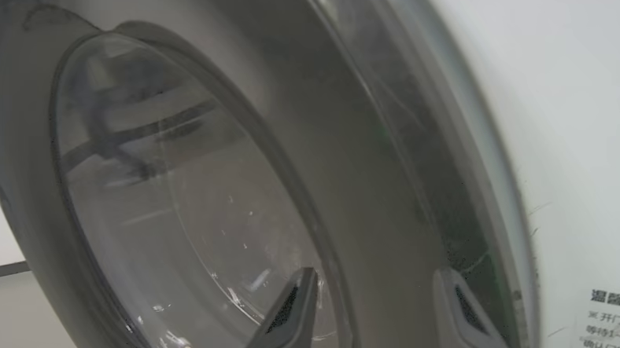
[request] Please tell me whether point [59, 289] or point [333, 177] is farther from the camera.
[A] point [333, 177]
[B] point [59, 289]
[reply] B
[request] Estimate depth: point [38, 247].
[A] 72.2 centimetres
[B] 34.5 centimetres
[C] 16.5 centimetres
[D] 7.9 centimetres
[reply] B
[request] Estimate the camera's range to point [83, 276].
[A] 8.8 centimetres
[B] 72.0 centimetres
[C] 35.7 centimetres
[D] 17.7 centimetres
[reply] C
